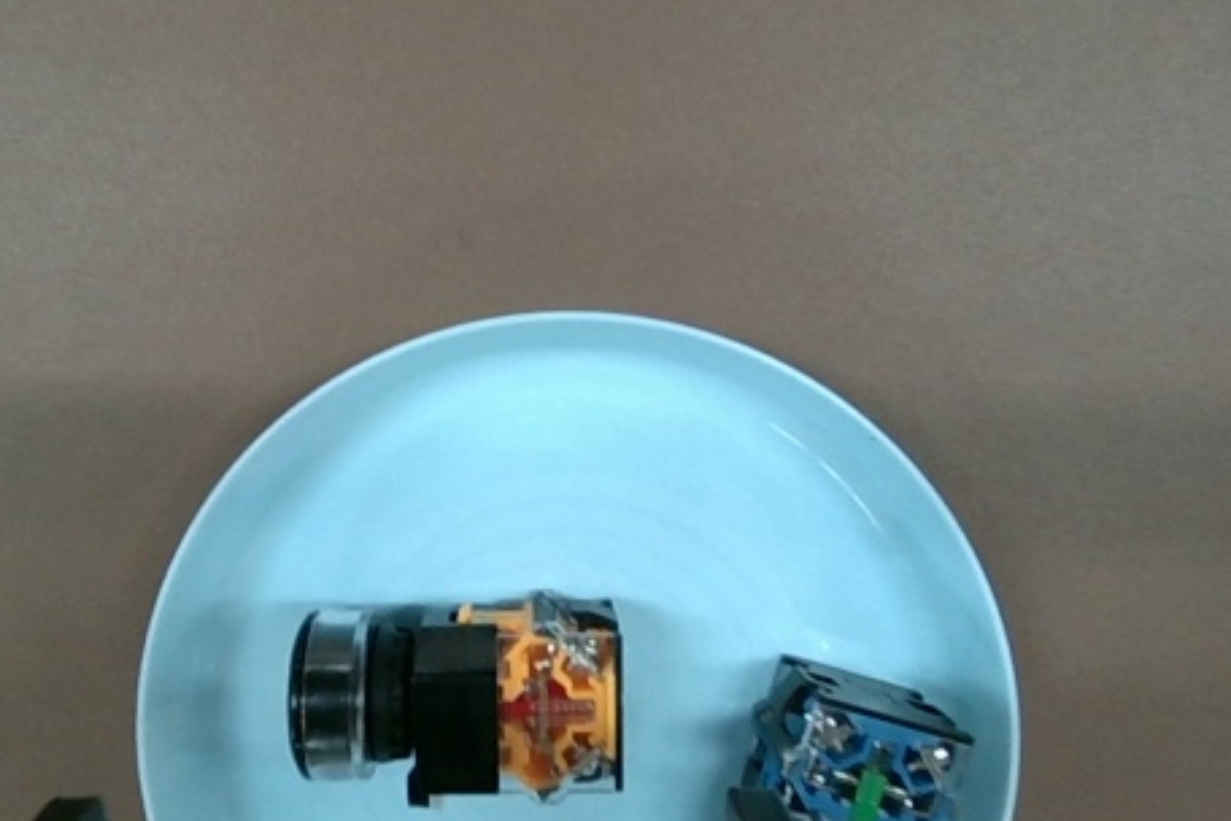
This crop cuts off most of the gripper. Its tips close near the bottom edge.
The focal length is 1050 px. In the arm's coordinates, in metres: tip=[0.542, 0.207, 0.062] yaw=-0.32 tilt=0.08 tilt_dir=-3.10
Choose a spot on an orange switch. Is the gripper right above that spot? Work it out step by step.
Orange switch: pixel (457, 700)
Going straight down, the gripper lands at: (452, 712)
Offset right in the image ≈ 0.001 m
Offset up in the image ≈ 0.003 m
Image right, in the arm's axes = (cos(yaw), sin(yaw)) = (cos(-0.32), sin(-0.32)) = (0.949, -0.315)
Image up, in the arm's axes = (-sin(yaw), cos(yaw)) = (0.315, 0.949)
Move = offset right × image right + offset up × image up = 0.001 × (0.949, -0.315) + 0.003 × (0.315, 0.949) = (0.002, 0.003) m
Goal = tip + move = (0.542, 0.207) + (0.002, 0.003) = (0.544, 0.210) m
Length of the move = √(0.002² + 0.003²) = 0.004 m
Lined up (within 0.02 m)? 0.004 < 0.02, so yes
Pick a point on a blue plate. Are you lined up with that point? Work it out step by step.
Blue plate: pixel (425, 436)
Going straight down, the gripper lands at: (452, 712)
Offset right in the image ≈ -0.008 m
Offset up in the image ≈ 0.051 m
Image right, in the arm's axes = (cos(yaw), sin(yaw)) = (cos(-0.32), sin(-0.32)) = (0.949, -0.315)
Image up, in the arm's axes = (-sin(yaw), cos(yaw)) = (0.315, 0.949)
Move = offset right × image right + offset up × image up = -0.008 × (0.949, -0.315) + 0.051 × (0.315, 0.949) = (0.008, 0.051) m
Goal = tip + move = (0.542, 0.207) + (0.008, 0.051) = (0.550, 0.258) m
Length of the move = √(0.008² + 0.051²) = 0.052 m
Lined up (within 0.02 m)? 0.052 ≥ 0.02, so no
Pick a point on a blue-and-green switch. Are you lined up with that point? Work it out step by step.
Blue-and-green switch: pixel (857, 754)
Going straight down, the gripper lands at: (452, 712)
Offset right in the image ≈ 0.080 m
Offset up in the image ≈ -0.010 m
Image right, in the arm's axes = (cos(yaw), sin(yaw)) = (cos(-0.32), sin(-0.32)) = (0.949, -0.315)
Image up, in the arm's axes = (-sin(yaw), cos(yaw)) = (0.315, 0.949)
Move = offset right × image right + offset up × image up = 0.080 × (0.949, -0.315) + (-0.010) × (0.315, 0.949) = (0.073, -0.035) m
Goal = tip + move = (0.542, 0.207) + (0.073, -0.035) = (0.615, 0.172) m
Length of the move = √(0.073² + (-0.035)²) = 0.081 m
Lined up (within 0.02 m)? 0.081 ≥ 0.02, so no
